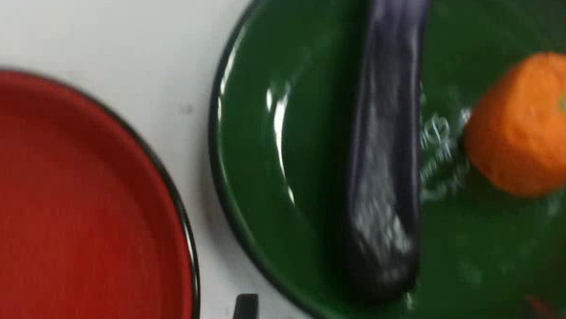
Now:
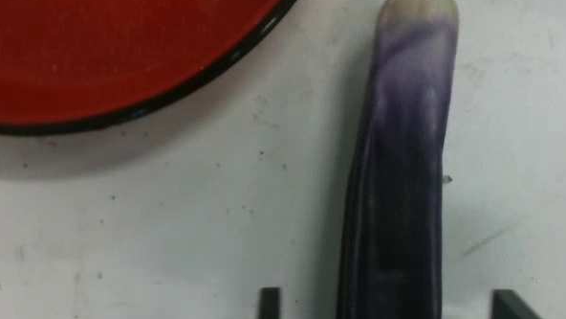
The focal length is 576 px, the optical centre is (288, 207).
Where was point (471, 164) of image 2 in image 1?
out of view
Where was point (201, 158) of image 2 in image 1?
out of view
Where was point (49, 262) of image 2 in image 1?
out of view
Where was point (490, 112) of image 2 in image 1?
out of view
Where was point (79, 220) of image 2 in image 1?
out of view
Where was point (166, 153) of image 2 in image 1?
out of view
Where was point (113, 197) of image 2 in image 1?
out of view
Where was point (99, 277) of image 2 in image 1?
out of view
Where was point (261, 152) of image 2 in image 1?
out of view
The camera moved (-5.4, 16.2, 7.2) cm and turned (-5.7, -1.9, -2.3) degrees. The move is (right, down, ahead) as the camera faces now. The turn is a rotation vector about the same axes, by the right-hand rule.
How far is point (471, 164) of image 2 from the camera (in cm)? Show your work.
In image 1: out of view, so can't triangulate
Depth ≈ 22.6 cm
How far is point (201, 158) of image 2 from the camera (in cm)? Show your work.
In image 1: out of view, so can't triangulate
Depth ≈ 23.7 cm
